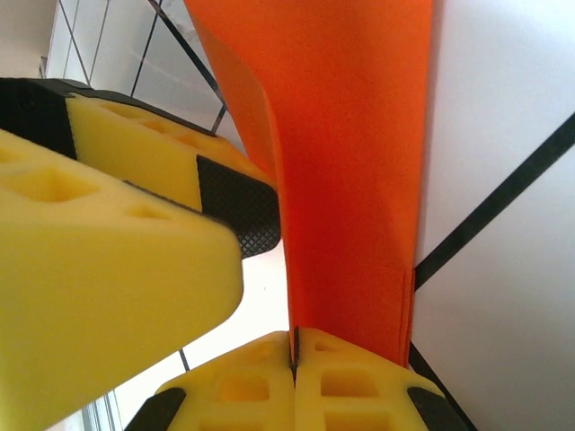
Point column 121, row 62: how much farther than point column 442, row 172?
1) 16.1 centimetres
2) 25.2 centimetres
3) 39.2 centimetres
1) 16.1 centimetres
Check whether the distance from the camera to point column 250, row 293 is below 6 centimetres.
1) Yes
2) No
2) No
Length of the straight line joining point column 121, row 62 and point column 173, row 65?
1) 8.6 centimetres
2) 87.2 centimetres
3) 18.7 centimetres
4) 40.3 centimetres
1) 8.6 centimetres
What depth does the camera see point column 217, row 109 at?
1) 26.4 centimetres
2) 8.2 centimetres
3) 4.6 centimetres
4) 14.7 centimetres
4) 14.7 centimetres
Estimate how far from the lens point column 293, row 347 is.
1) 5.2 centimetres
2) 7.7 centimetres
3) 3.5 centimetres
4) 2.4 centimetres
2) 7.7 centimetres
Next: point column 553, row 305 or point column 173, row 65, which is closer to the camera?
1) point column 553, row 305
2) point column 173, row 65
1) point column 553, row 305
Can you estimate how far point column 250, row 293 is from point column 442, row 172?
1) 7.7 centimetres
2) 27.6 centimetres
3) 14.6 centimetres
1) 7.7 centimetres
